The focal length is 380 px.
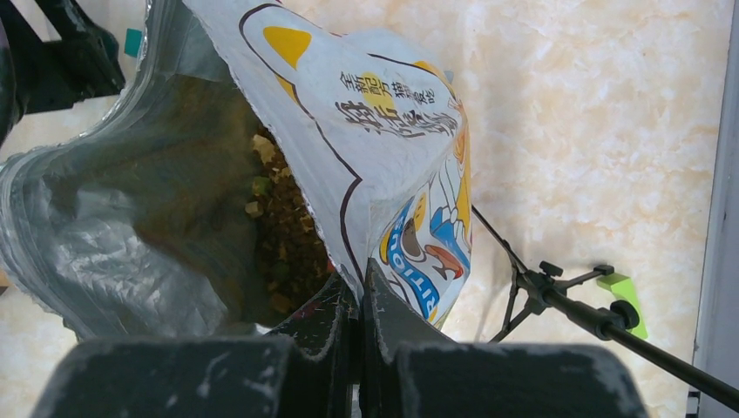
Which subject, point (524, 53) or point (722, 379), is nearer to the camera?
point (524, 53)

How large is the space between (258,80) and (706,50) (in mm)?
536

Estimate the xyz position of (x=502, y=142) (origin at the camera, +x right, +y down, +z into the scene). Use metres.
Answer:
(0.147, -0.077, 0.418)

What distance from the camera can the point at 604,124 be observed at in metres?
0.424

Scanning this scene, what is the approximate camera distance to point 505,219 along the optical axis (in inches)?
16.80

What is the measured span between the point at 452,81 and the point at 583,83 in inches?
5.87

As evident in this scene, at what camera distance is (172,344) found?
0.107 ft

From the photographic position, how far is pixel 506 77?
1.351 ft

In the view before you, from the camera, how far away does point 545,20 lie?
0.409 m

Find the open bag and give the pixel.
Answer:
[392, 122]

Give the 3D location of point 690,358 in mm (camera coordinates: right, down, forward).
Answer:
(395, 181, 459)

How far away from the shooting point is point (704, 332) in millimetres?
456

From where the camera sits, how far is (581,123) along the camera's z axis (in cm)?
42.2

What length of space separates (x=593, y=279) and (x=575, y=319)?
0.165 meters

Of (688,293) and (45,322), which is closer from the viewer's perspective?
(45,322)

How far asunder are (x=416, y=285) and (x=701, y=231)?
1.521ft

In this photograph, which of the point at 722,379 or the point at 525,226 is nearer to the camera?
the point at 525,226

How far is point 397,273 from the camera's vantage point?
0.159 metres
